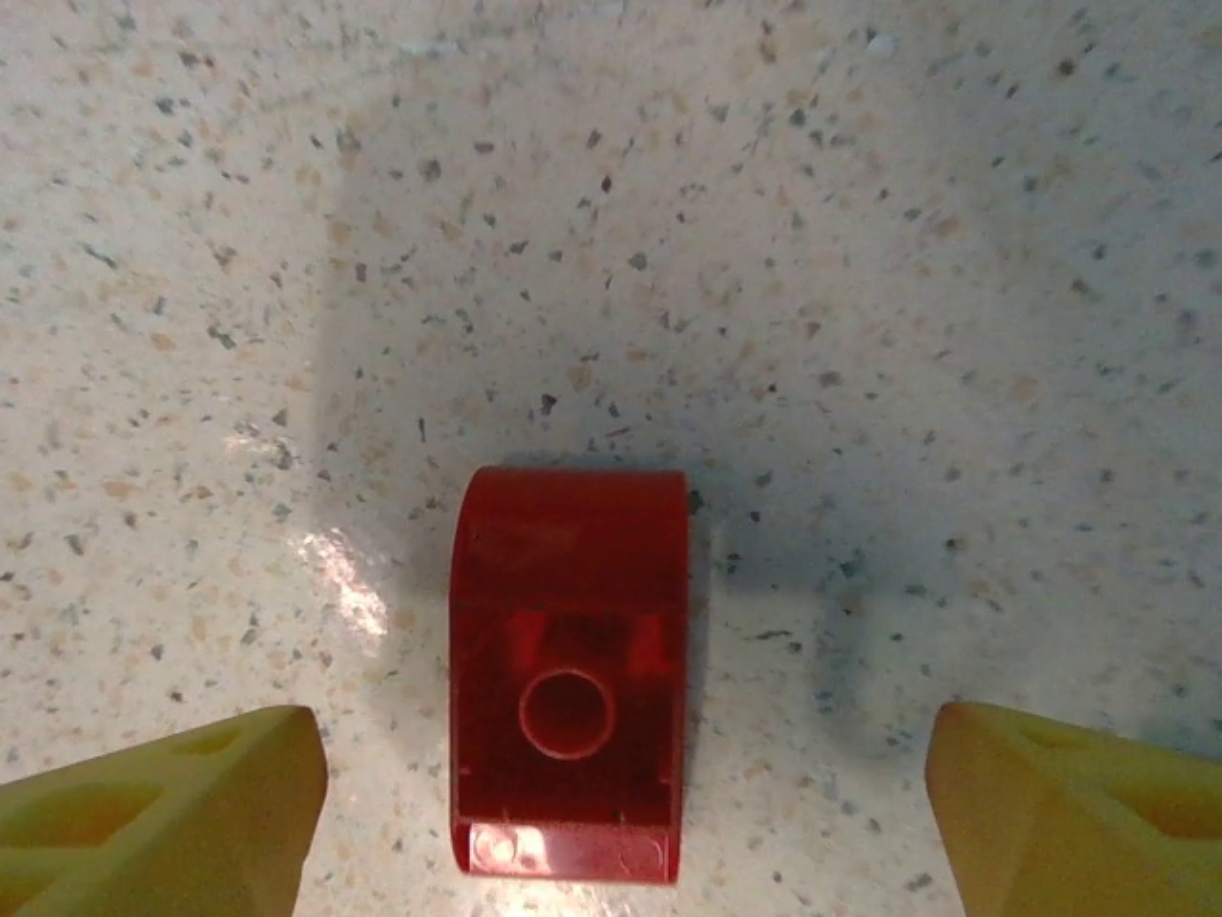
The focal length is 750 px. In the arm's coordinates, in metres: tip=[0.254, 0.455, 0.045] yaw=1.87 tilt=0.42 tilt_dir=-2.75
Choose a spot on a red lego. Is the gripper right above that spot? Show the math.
Red lego: pixel (568, 669)
Spot straight below the gripper: (627, 721)
Error right in the picture: about -0.007 m
Error up in the picture: about 0.007 m
Picture right, in the arm's axes = (cos(yaw), sin(yaw)) = (cos(1.87), sin(1.87)) = (-0.295, 0.956)
Picture up, in the arm's axes = (-sin(yaw), cos(yaw)) = (-0.956, -0.295)
Move = error right * picture right + error up * picture up = -0.007 * (-0.295, 0.956) + 0.007 * (-0.956, -0.295) = (-0.005, -0.009) m
New position = tip + move = (0.254, 0.455) + (-0.005, -0.009) = (0.249, 0.446) m
Distance to move = sqrt((-0.005)^2 + (-0.009)^2) = 0.010 m
Lined up (within 0.02 m)? 0.010 < 0.02, so yes
